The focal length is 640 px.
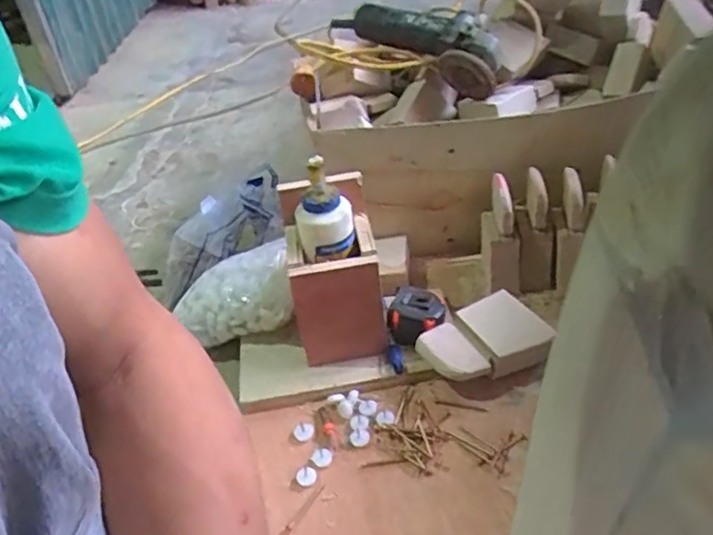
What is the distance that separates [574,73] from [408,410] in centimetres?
58.3

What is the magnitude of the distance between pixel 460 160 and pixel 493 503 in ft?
1.43

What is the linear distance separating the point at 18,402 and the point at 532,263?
2.399 ft

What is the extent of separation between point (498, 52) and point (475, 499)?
719 mm

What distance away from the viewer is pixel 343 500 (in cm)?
61.7

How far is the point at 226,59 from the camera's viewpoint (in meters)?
1.99

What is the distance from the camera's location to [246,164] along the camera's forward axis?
1220mm

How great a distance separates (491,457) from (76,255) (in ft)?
1.54

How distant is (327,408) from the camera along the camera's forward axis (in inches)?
27.73

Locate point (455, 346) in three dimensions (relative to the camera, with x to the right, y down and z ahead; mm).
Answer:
(109, 87, 697)

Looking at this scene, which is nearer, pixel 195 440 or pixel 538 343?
pixel 195 440

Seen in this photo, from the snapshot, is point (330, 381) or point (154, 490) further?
point (330, 381)

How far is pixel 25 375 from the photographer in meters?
0.21

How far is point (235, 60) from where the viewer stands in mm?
2014

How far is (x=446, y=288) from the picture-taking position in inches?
35.55

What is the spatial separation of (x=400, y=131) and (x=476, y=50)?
0.611ft

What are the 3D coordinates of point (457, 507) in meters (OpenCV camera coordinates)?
(0.095, 0.224, 0.595)

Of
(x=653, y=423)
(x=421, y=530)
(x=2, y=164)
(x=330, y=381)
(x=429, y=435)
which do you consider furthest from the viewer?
(x=330, y=381)

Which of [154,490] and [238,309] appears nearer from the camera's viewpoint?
[154,490]

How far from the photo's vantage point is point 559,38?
0.97 meters

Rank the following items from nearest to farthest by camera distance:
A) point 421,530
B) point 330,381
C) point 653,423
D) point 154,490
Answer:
1. point 653,423
2. point 154,490
3. point 421,530
4. point 330,381

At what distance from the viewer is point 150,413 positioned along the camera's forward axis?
12.97 inches

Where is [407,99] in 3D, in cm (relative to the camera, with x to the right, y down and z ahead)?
(8.7, -28.6, 107.8)
